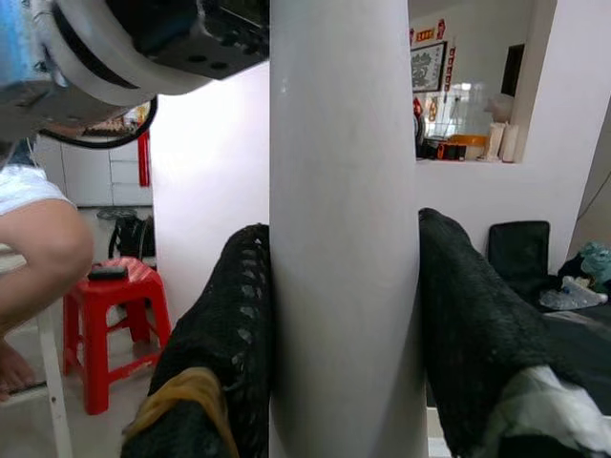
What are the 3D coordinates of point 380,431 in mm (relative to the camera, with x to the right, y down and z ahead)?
(14, 38, 70)

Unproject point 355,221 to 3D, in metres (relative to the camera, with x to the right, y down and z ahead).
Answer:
(0.010, 0.000, 0.071)

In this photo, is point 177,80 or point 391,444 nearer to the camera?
point 391,444

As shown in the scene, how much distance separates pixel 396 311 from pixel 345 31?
0.175ft

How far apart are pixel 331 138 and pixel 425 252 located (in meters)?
0.029

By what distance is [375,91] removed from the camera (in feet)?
0.240

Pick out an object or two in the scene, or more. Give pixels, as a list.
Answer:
- leg (48,248)
- red stool (106,320)

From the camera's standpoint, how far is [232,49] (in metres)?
0.121

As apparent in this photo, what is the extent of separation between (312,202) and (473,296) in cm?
3.2

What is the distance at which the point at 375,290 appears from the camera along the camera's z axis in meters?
0.070

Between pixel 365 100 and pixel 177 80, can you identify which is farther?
pixel 177 80

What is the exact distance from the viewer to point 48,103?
6.39 inches

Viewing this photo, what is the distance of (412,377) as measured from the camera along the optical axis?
0.238 feet

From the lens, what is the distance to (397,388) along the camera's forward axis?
0.233 ft

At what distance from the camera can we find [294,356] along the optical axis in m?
0.074

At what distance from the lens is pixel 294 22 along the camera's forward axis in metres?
0.074

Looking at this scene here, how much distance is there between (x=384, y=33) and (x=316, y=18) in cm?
1.3
